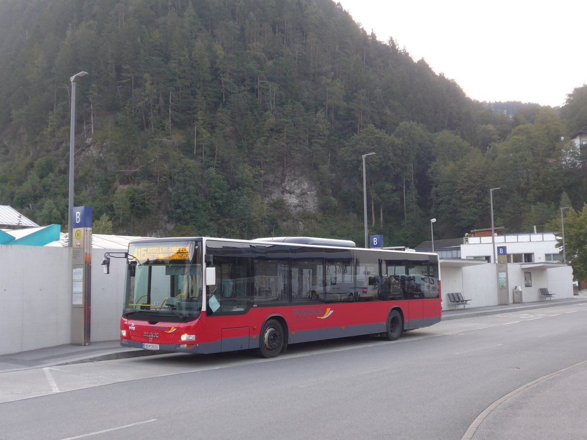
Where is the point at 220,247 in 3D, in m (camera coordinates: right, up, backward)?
(-1.71, -0.63, -12.58)

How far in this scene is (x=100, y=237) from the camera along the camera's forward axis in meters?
19.8

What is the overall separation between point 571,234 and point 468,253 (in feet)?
59.4

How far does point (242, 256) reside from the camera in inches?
512

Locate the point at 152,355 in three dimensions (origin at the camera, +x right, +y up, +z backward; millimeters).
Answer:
(-3771, -3614, -14391)

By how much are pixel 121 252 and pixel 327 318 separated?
598 centimetres

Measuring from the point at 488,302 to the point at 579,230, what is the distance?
23.2 m

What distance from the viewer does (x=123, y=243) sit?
756 inches

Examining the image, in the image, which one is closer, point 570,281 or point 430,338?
point 430,338

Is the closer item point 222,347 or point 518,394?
point 518,394

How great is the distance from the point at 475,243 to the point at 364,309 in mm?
59926

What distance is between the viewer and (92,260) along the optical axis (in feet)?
52.6

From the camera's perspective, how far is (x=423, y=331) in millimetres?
21516

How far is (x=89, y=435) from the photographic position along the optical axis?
650 centimetres

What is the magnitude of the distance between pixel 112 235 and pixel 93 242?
2.46 metres

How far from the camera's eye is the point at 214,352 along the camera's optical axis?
472 inches

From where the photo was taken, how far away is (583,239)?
51969 millimetres

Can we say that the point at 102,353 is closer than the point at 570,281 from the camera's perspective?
Yes

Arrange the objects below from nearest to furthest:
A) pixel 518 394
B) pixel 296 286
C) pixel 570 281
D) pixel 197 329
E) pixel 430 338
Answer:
pixel 518 394 → pixel 197 329 → pixel 296 286 → pixel 430 338 → pixel 570 281

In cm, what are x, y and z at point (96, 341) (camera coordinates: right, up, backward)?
(-585, -360, -1602)

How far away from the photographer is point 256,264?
13320mm

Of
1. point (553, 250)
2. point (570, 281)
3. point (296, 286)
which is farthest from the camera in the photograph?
point (553, 250)

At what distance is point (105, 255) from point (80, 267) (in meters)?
2.45
